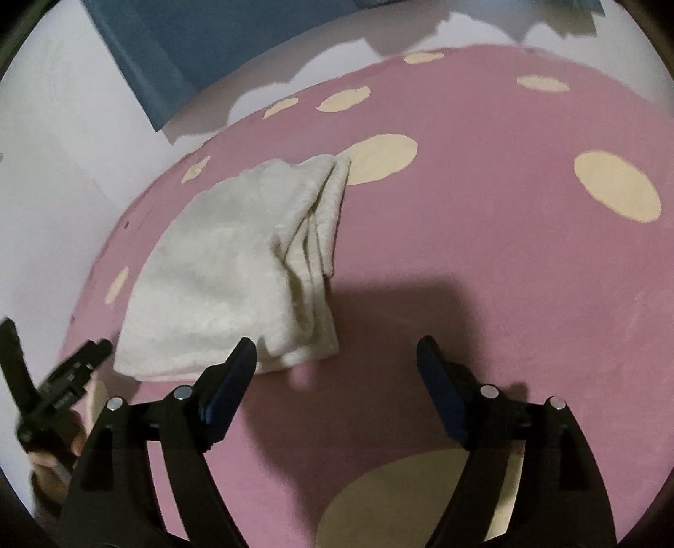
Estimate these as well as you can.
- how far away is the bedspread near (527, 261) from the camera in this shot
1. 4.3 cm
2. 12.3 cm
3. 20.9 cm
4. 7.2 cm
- 2
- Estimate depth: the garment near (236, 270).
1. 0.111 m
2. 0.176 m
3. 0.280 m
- 2
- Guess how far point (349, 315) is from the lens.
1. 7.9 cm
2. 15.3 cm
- 2
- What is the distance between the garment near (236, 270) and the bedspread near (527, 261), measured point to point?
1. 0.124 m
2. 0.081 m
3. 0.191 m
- 3
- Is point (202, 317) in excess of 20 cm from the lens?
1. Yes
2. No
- 2
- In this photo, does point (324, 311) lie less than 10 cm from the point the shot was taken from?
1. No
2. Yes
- 1
